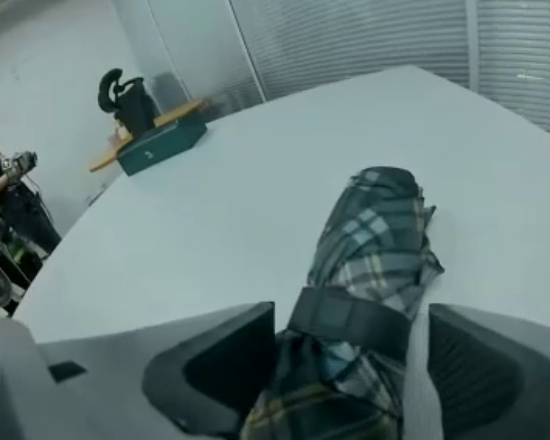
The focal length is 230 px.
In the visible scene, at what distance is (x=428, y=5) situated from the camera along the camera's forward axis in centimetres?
39.6

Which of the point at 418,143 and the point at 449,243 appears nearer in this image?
the point at 449,243

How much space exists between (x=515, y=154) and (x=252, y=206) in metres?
0.312

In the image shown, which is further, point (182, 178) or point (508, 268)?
point (182, 178)

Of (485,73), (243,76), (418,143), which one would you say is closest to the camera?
(418,143)

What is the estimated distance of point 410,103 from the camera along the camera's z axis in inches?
13.18

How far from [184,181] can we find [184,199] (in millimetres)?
77

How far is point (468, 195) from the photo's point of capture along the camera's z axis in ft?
0.526

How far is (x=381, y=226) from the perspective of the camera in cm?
11.2

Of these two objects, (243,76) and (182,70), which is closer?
(243,76)

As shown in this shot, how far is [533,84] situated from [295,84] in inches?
37.22

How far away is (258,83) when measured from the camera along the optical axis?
114.0 centimetres

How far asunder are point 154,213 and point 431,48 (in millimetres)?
825

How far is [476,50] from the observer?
0.377 meters

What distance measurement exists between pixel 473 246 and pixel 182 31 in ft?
6.130

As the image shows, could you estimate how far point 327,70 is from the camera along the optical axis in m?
0.816

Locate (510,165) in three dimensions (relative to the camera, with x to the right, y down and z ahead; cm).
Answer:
(23.1, -4.7, 15.3)

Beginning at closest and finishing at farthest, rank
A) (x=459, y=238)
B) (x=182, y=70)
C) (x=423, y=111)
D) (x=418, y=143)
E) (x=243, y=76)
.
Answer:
(x=459, y=238), (x=418, y=143), (x=423, y=111), (x=243, y=76), (x=182, y=70)

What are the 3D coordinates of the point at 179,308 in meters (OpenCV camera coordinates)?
(-0.090, 0.081, 0.221)

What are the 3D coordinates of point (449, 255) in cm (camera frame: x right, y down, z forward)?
(12.0, 3.0, 13.7)

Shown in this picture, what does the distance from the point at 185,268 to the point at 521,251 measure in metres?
0.303

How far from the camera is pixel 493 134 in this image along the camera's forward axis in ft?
0.631

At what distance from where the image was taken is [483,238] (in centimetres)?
12.9
